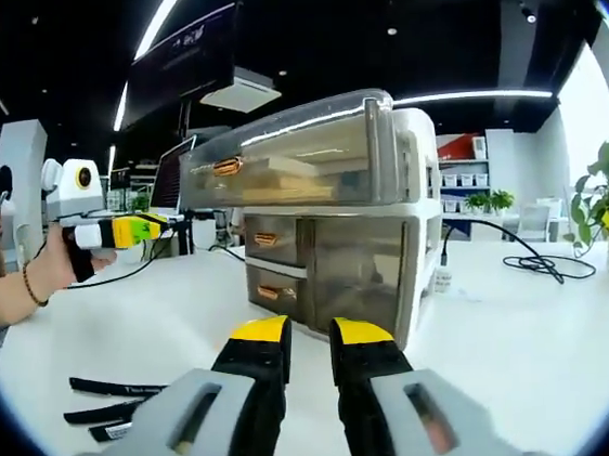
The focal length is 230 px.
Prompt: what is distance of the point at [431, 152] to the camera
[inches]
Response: 9.7 in.

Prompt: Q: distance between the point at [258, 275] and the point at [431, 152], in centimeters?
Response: 27.8 cm.

